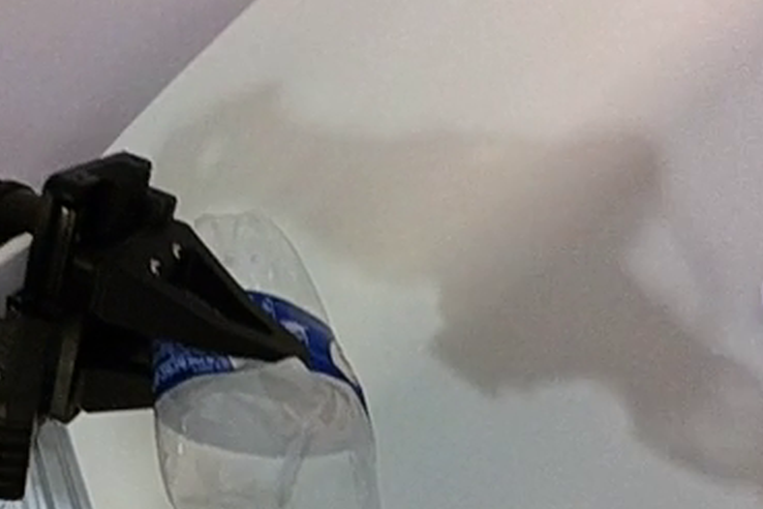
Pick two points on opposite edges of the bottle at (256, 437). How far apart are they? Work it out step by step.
Real size ≈ 6.4 cm
Edges: (160, 448), (370, 425)
Size in the image = √((370 - 160)² + (448 - 425)²) = 211 px
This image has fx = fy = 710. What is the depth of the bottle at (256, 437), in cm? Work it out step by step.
Distance from the camera = focal length × real size / size in the image = 710 × 6.4 / 211 = 21.5 cm
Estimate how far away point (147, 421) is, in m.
0.541
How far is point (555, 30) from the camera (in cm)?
47.7
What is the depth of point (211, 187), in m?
0.617
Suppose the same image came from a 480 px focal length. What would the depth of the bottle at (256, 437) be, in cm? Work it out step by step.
Distance from the camera = focal length × real size / size in the image = 480 × 6.4 / 211 = 14.6 cm
